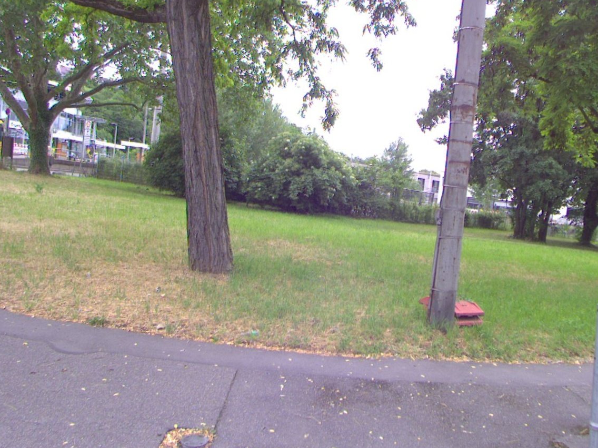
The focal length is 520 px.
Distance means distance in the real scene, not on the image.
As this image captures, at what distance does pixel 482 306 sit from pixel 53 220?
344 inches

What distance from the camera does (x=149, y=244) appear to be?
9.25m

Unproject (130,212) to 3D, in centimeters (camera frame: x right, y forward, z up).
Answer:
(-426, 1369, 29)

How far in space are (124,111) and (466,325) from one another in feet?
96.7

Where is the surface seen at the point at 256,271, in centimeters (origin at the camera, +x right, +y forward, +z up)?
(-59, 751, -64)

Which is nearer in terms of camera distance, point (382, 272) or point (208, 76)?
point (208, 76)

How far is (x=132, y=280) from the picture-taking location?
649 cm

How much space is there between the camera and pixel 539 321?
6.15 meters

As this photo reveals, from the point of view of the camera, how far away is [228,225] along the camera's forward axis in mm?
7347

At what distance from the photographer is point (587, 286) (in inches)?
404

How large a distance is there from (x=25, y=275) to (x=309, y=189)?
696 inches

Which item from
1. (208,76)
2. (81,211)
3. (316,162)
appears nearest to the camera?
(208,76)

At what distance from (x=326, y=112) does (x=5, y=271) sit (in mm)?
7108

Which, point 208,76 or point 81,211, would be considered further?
point 81,211

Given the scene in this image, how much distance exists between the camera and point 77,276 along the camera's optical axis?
6518 mm

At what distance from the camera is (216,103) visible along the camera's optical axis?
705cm

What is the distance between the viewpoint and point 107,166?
36.3m

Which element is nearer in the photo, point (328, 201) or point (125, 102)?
point (328, 201)

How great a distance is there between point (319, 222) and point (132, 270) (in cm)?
1344

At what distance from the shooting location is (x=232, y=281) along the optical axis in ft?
22.6

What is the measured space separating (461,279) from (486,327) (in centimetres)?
57

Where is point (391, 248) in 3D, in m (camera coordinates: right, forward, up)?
(2.32, 12.74, -0.59)

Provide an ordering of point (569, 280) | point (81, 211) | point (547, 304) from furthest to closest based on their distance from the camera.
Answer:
1. point (81, 211)
2. point (569, 280)
3. point (547, 304)
